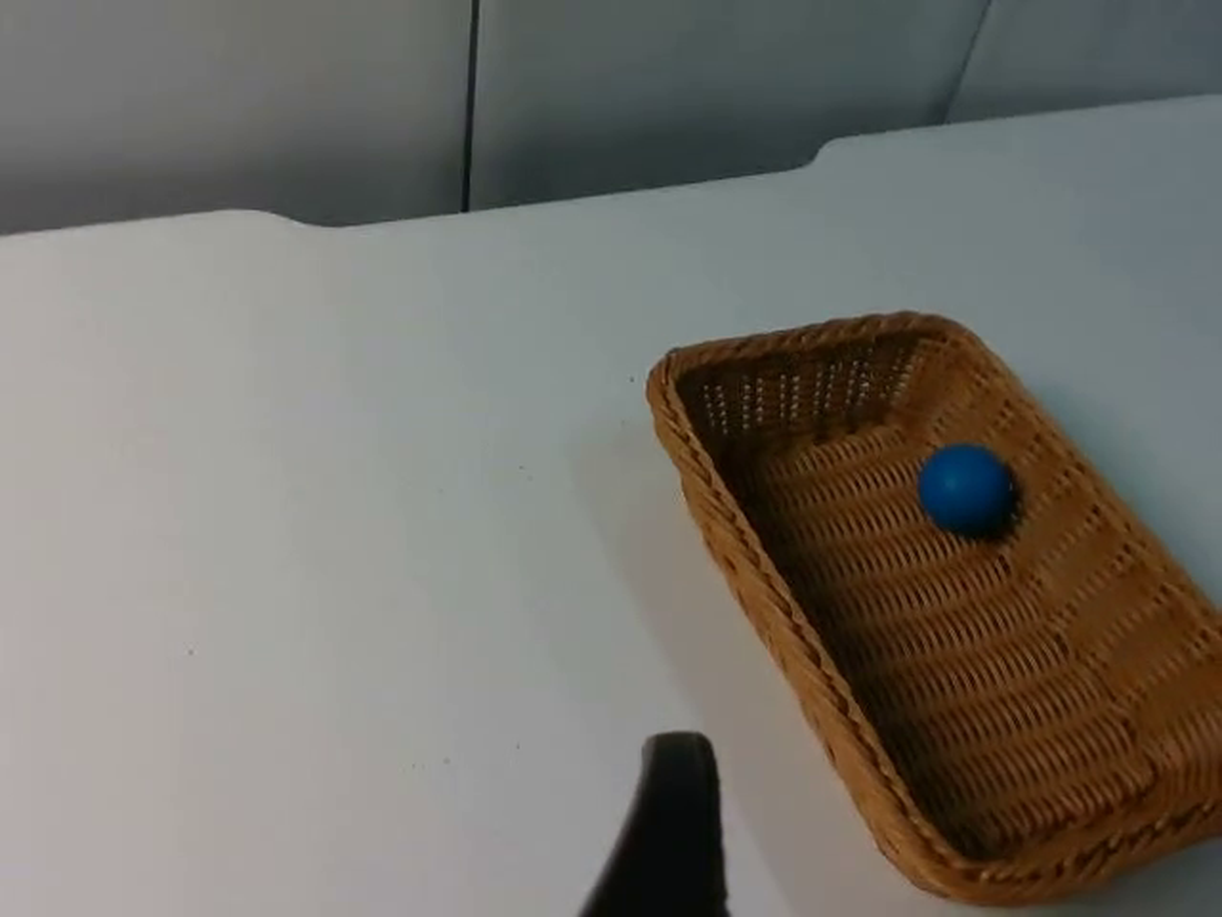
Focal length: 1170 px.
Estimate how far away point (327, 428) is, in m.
0.606
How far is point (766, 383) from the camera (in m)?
0.609
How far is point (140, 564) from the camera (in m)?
0.533
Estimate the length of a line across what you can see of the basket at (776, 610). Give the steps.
Actual size ≈ 29.7 cm
Edge pixels: (819, 326), (1128, 868)
Size in pixels = √((1128 − 819)² + (868 − 326)²) = 624 px
